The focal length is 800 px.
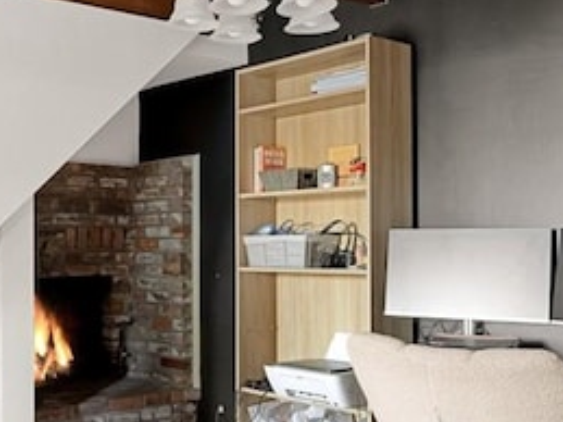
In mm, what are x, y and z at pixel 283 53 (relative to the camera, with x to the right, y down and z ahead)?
(-4, -875, 4588)

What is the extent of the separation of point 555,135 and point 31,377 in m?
2.57

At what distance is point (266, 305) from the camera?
4562 millimetres

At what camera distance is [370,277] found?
3861mm

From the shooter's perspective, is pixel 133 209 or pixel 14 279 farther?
pixel 133 209

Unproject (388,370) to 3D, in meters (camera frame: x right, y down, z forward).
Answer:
(0.35, 0.54, 2.79)

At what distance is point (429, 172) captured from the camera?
4033mm

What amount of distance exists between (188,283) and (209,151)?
844 millimetres

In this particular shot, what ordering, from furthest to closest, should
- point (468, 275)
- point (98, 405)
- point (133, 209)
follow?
1. point (133, 209)
2. point (98, 405)
3. point (468, 275)

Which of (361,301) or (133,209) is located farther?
(133,209)

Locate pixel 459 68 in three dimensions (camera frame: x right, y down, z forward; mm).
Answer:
(799, -653, 3942)

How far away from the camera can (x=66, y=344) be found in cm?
499

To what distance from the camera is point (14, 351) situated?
3.65 metres

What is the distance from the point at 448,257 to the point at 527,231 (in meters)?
0.34

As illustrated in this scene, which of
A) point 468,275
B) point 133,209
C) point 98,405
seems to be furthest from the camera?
point 133,209

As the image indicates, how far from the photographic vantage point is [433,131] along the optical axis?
158 inches

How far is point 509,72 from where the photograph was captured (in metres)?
3.76

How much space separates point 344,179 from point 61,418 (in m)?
1.99

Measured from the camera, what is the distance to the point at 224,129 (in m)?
4.93

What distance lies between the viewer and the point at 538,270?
347 centimetres

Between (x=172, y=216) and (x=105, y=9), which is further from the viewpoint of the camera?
(x=172, y=216)

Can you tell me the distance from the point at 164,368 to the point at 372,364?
2559 mm

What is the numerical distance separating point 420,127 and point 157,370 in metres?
2.32
